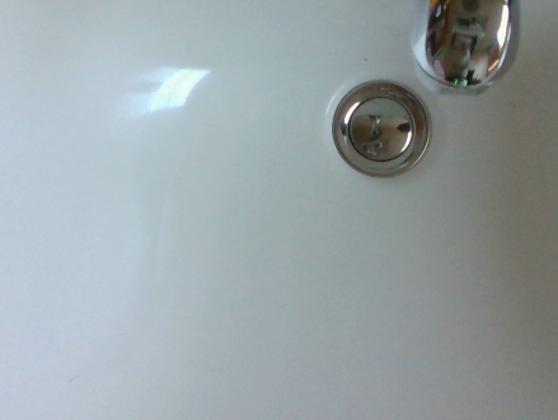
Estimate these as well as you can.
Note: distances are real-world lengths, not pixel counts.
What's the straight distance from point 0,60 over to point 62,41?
Approx. 2.6 cm.
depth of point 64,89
Approx. 29.3 cm.
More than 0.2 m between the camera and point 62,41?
Yep.
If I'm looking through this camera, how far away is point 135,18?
Approx. 29.2 cm.
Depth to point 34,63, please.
Approx. 29.4 cm.
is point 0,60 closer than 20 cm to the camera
Nope.
